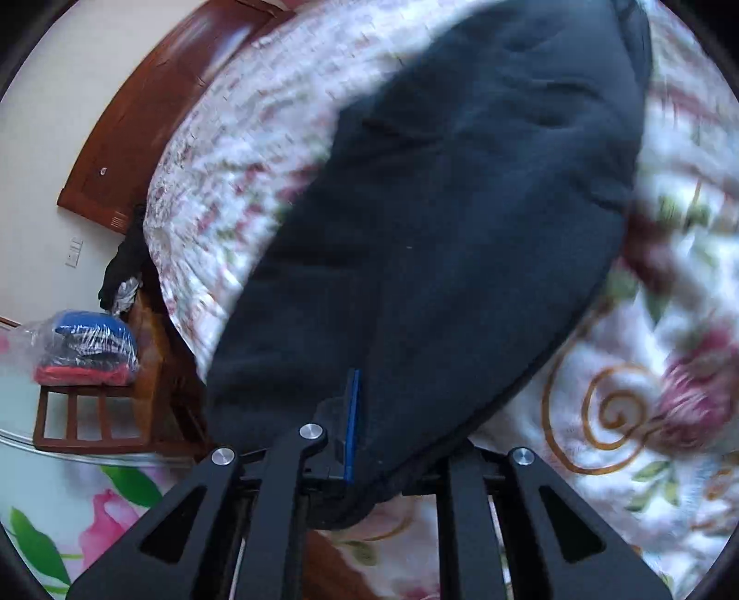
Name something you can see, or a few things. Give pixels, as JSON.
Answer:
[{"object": "rose-print bedspread", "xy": [647, 416]}, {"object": "dark wooden headboard", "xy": [153, 120]}, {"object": "wooden stool", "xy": [93, 416]}, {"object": "dark navy pants", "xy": [439, 231]}]

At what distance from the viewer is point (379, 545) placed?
0.433ft

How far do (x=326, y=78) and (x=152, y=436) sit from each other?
0.986 metres

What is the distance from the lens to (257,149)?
36.8cm

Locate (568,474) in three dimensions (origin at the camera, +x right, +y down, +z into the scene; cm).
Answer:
(9.6, 7.9, 9.3)

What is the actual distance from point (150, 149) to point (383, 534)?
1.833m

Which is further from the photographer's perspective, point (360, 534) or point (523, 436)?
point (360, 534)

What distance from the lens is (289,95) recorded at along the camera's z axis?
0.373 m

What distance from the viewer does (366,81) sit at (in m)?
0.252

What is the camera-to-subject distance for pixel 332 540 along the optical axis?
0.149 meters

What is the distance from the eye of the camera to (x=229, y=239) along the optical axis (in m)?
0.331

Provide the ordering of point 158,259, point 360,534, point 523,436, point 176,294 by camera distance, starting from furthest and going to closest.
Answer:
point 158,259 > point 176,294 > point 360,534 > point 523,436

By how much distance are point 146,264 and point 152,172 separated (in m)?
0.577

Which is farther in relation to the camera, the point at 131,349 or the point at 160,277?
the point at 131,349

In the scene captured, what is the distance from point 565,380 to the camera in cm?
10.9

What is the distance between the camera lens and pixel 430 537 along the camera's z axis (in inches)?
4.68

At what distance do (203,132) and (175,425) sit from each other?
3.554 feet

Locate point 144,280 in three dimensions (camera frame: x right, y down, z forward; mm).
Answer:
(-1034, -131, 1010)
